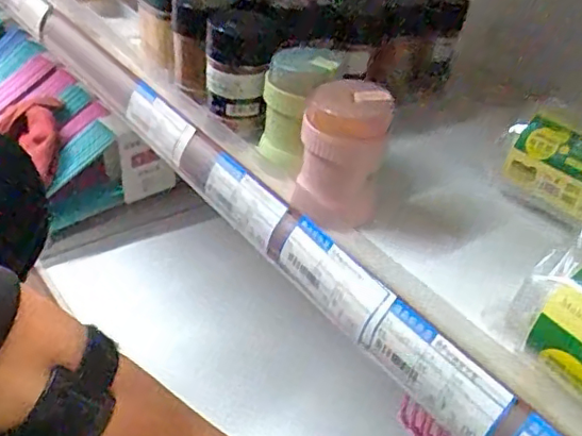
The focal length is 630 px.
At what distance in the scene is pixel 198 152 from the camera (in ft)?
1.58

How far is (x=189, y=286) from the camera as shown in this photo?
806mm

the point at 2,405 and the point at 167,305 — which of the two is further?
the point at 167,305

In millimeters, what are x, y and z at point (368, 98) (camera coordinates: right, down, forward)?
(47, -72, 375)

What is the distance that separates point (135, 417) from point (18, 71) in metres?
0.87

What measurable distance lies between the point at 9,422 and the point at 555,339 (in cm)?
26.0

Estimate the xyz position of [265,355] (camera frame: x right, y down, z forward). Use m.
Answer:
(-0.030, 0.165, 0.749)

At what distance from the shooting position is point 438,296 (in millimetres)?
334

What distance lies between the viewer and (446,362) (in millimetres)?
328

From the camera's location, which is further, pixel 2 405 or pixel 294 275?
pixel 294 275

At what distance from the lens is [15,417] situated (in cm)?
30.0

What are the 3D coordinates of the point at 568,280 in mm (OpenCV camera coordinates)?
(128, 29, 287)

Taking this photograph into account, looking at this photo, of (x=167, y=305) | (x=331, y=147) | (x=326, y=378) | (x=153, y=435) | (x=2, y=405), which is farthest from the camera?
(x=167, y=305)

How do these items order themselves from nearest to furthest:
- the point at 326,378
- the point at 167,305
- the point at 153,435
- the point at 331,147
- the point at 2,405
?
the point at 2,405
the point at 153,435
the point at 331,147
the point at 326,378
the point at 167,305

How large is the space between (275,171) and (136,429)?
0.20 m

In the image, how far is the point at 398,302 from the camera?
0.35m

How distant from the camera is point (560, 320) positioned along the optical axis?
287mm

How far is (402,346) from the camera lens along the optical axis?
0.35 metres

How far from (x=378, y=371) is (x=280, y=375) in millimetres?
117

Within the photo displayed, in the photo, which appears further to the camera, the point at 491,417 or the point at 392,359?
the point at 392,359

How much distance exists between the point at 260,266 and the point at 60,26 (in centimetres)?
35.2

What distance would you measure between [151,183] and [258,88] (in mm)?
445

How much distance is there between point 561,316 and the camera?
287 millimetres
